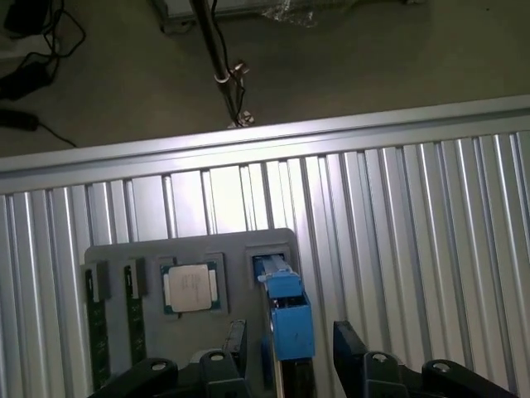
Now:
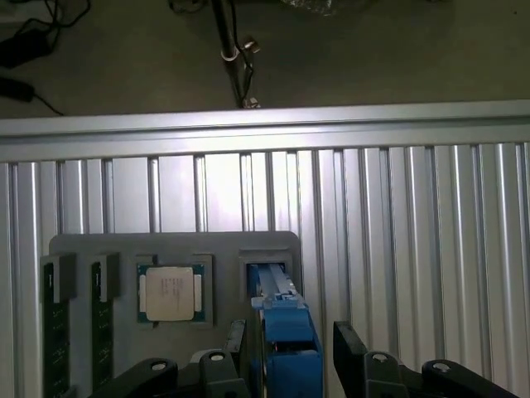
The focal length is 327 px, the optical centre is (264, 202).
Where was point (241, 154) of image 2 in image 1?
[240, 166]
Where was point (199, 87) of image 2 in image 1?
[194, 103]
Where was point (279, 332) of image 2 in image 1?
[279, 291]
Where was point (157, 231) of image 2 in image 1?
[174, 237]
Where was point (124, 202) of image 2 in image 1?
[144, 215]
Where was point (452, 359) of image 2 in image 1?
[434, 326]
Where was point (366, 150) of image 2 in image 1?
[345, 154]
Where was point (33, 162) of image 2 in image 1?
[65, 187]
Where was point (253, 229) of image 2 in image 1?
[256, 228]
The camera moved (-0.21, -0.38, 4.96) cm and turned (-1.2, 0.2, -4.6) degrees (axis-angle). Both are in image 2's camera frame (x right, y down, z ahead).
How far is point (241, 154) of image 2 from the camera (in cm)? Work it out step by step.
Same point in image 1: (240, 166)
Lens distortion: small
Without the rotation = (240, 166) rotated by (1.2, -0.2, 4.6) degrees = (242, 157)
Parallax in y = 157 - 154 = 3 px, too small to triangulate
Depth: about 28.0 cm
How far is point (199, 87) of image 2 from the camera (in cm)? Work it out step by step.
Same point in image 1: (194, 103)
Lens distortion: small
Without the rotation = (194, 103) rotated by (1.2, -0.2, 4.6) degrees = (201, 90)
Parallax in y = 90 - 87 = 3 px, too small to triangulate
Depth: about 110.8 cm
